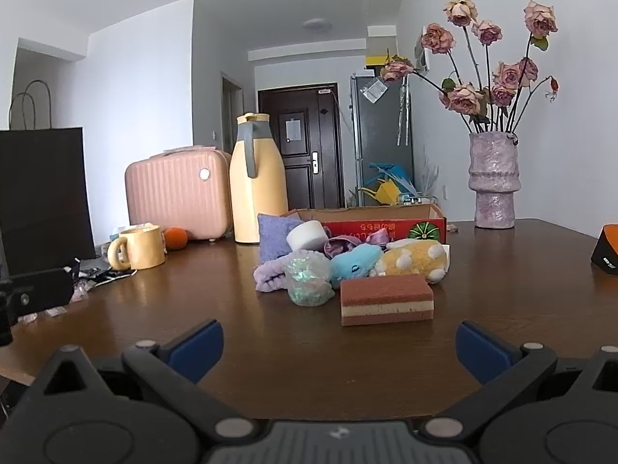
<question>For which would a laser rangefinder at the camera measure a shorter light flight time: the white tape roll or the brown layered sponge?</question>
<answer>the brown layered sponge</answer>
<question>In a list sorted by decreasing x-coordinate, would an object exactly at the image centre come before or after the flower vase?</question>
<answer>after</answer>
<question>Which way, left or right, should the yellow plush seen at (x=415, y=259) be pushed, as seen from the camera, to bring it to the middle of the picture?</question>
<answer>left</answer>
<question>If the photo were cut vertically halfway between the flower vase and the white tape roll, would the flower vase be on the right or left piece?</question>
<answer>right</answer>
